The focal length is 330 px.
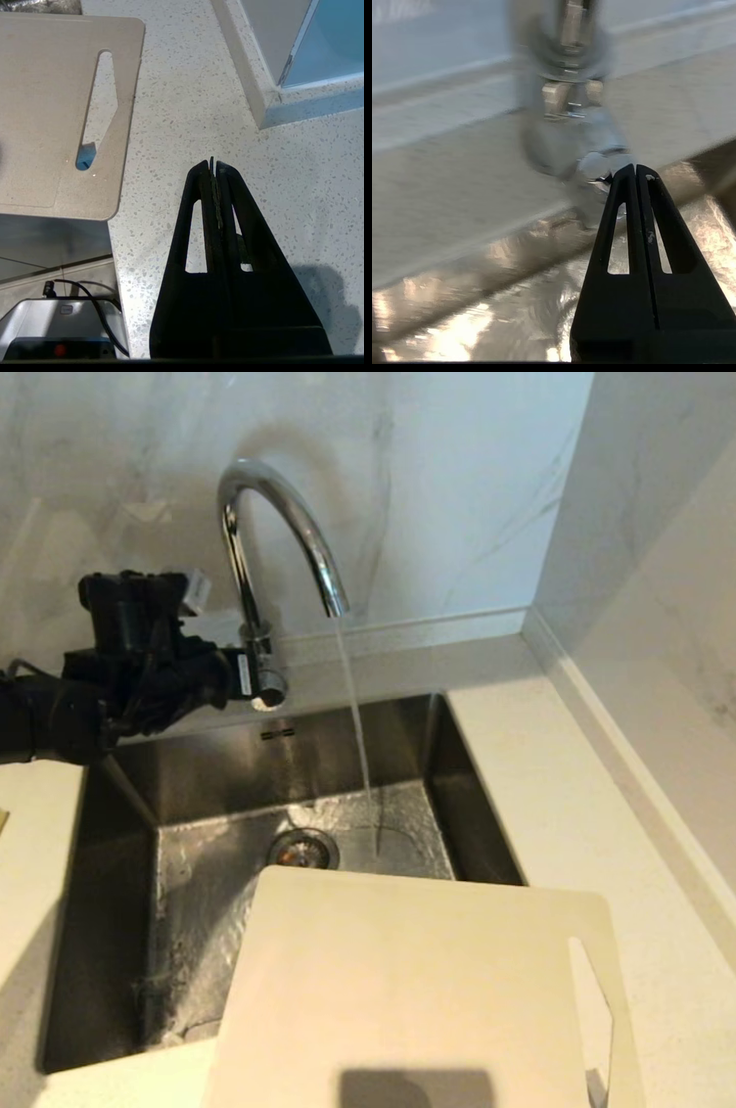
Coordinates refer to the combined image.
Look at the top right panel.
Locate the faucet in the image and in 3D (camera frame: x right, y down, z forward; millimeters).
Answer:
(568,76), at (7, -51, 159)

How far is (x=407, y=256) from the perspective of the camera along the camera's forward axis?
236mm

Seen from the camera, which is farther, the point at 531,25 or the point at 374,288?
the point at 374,288

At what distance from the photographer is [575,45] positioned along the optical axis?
0.493ft

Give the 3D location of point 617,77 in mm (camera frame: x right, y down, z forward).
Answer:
(57, -94, 292)

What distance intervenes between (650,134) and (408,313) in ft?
0.900

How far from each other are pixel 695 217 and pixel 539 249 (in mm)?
267

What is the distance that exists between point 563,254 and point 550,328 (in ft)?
0.320

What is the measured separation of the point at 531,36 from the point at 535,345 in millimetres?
370

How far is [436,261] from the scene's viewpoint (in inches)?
9.29

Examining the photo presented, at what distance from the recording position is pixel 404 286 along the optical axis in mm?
247

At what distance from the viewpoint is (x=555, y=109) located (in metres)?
0.176

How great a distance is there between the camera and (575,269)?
446 millimetres

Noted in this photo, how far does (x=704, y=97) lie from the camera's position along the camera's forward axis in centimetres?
29.0

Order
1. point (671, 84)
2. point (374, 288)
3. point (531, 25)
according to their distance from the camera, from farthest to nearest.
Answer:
point (671, 84) → point (374, 288) → point (531, 25)

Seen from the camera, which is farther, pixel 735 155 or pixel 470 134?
pixel 735 155

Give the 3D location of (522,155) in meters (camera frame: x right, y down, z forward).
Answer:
(-0.023, -0.020, 0.263)

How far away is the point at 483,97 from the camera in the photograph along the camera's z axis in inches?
9.98
